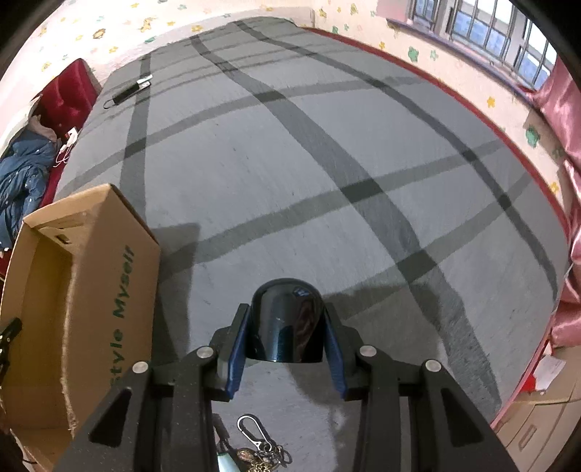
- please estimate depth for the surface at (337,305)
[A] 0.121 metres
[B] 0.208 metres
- B
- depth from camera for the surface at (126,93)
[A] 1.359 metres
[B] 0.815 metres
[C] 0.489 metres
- C
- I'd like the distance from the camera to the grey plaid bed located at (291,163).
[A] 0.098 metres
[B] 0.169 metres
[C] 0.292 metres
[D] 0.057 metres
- C
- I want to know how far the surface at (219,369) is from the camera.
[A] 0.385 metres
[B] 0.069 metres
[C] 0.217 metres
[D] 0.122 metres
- B
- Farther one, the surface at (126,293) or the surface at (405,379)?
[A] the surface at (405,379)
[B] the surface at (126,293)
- B
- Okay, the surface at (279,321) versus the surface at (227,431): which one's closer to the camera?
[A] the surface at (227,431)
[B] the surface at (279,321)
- B
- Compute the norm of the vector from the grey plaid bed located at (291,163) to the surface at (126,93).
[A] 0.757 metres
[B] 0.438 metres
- A
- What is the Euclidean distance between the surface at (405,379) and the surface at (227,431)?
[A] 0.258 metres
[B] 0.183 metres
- B
